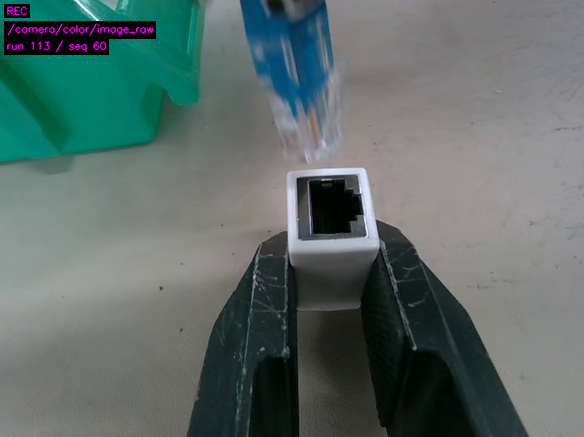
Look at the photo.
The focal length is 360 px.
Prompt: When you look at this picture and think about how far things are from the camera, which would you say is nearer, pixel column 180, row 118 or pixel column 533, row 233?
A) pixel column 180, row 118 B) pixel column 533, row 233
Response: B) pixel column 533, row 233

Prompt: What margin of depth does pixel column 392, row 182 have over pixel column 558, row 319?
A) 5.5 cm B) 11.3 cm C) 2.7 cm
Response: C) 2.7 cm

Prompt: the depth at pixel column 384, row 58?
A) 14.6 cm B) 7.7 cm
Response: A) 14.6 cm

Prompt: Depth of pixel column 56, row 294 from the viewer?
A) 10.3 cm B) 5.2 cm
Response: A) 10.3 cm

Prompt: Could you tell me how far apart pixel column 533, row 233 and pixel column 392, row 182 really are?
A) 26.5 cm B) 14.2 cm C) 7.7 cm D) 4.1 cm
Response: D) 4.1 cm

